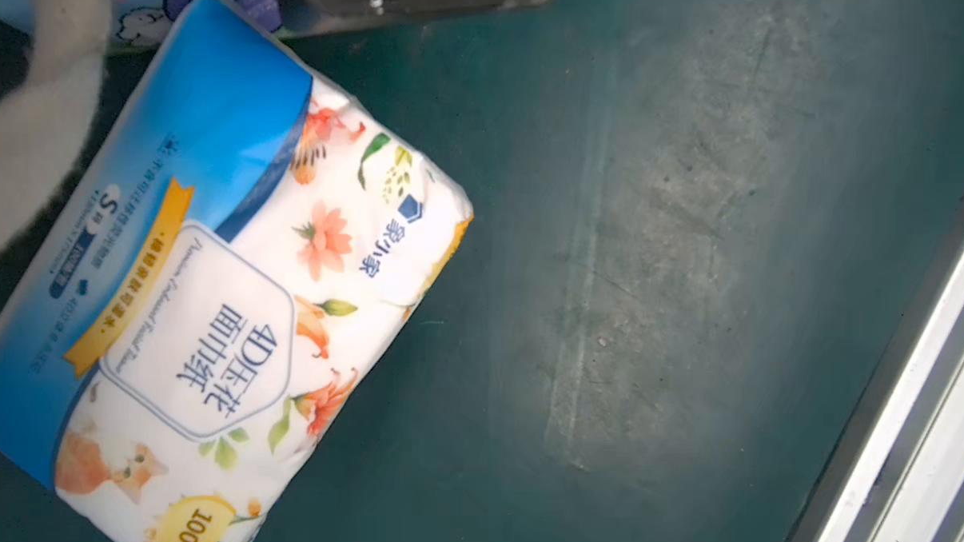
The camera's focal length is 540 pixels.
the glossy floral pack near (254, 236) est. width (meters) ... 0.080
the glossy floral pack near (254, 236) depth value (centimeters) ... 12.5
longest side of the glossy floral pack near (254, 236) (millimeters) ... 116
